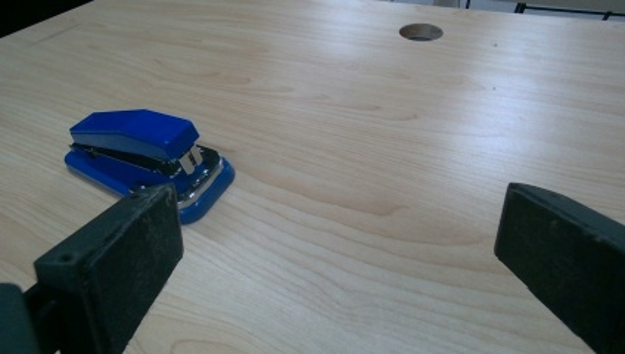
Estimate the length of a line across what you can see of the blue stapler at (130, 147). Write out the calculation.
Real span ≈ 11.5 cm
Endpoints: (79, 124), (224, 189)
Span in the image = √((224 − 79)² + (189 − 124)²) = 159 px
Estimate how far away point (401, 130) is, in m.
0.256
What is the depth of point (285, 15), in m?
0.440
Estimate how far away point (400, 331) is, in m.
0.154
